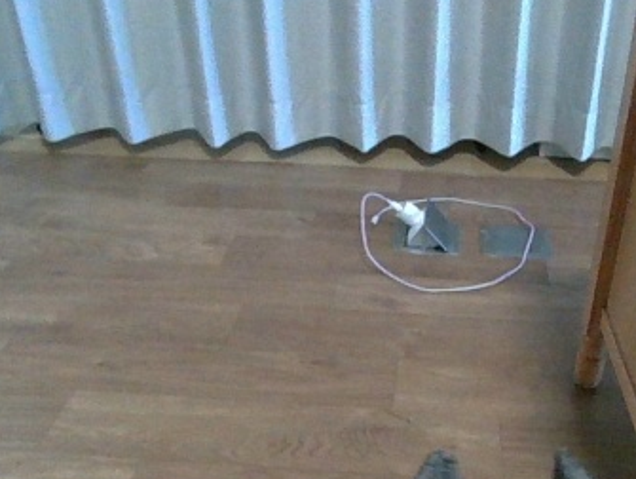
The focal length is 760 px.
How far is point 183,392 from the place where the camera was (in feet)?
3.233

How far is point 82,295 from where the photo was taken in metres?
1.203

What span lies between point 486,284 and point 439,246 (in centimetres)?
14.0

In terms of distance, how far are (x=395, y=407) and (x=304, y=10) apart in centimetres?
90.2

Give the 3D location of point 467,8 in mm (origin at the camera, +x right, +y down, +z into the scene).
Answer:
(295, -447, 1508)

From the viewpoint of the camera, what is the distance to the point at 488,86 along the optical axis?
1572mm

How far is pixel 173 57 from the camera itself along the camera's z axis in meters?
1.637

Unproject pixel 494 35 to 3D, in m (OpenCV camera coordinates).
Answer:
(0.352, -0.402, 1.520)

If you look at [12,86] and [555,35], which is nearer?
[555,35]

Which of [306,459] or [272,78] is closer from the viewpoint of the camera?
[306,459]

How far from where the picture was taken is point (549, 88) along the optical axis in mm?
1569

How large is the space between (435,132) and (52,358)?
2.923 ft

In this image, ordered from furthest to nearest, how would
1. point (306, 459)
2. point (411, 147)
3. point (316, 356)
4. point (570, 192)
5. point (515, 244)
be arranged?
point (411, 147) > point (570, 192) > point (515, 244) > point (316, 356) > point (306, 459)

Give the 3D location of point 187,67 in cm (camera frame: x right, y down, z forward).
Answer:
(-25.9, -34.3, 163.5)

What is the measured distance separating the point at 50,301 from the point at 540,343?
28.83 inches

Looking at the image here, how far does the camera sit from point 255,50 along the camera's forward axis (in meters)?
1.586

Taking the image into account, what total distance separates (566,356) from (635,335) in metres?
0.288

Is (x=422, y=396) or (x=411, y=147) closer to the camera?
(x=422, y=396)

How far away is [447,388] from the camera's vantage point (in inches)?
38.12

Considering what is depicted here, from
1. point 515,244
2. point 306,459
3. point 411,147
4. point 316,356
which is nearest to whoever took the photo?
point 306,459

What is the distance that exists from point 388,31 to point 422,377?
0.814m

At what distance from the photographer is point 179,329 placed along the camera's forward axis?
1110 mm

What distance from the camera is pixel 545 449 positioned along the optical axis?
0.856 meters
